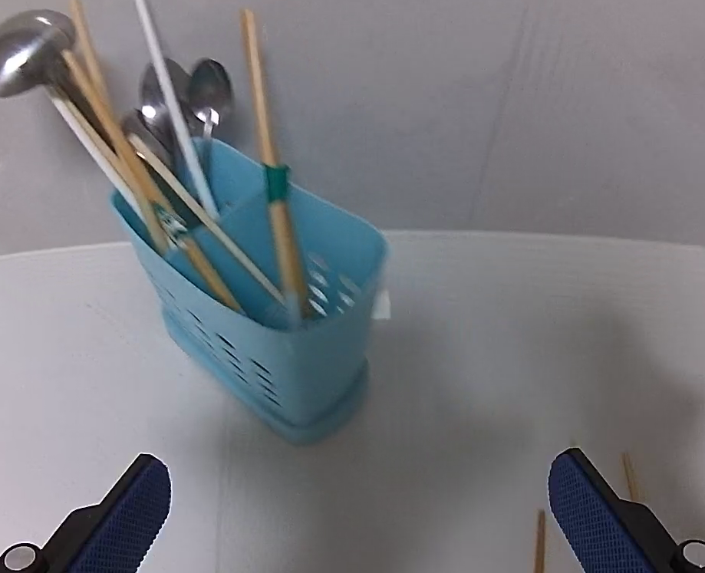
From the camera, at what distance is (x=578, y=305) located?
1.237 feet

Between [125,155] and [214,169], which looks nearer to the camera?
[125,155]

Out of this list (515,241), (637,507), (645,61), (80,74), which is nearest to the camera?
(637,507)

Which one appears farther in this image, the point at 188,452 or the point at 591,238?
the point at 591,238

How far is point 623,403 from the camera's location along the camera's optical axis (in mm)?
319

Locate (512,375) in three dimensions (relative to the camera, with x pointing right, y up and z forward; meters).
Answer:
(0.119, -0.064, 0.332)

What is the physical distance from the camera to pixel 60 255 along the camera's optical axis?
39.0cm

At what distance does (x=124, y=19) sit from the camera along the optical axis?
241mm

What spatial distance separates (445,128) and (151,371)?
28.0 cm

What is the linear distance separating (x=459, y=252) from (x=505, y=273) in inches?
1.76

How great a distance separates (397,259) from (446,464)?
0.584ft

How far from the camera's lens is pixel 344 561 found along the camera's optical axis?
0.812 feet

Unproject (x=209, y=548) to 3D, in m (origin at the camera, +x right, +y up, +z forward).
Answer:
(-0.089, -0.158, 0.247)

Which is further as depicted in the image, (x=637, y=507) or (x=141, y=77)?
(x=141, y=77)

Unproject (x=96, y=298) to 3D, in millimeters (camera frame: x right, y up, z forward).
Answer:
(-218, -6, 360)

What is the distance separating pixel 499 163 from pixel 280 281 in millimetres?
209

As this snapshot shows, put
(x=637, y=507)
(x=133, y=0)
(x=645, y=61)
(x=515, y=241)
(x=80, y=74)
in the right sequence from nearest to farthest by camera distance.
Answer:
(x=637, y=507), (x=80, y=74), (x=133, y=0), (x=645, y=61), (x=515, y=241)

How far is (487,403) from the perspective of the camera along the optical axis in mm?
318

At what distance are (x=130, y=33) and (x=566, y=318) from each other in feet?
1.287

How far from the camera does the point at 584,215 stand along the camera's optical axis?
15.94 inches

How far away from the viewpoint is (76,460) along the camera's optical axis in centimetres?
27.4

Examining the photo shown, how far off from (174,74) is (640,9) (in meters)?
0.313

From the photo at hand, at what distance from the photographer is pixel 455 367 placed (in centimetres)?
33.4
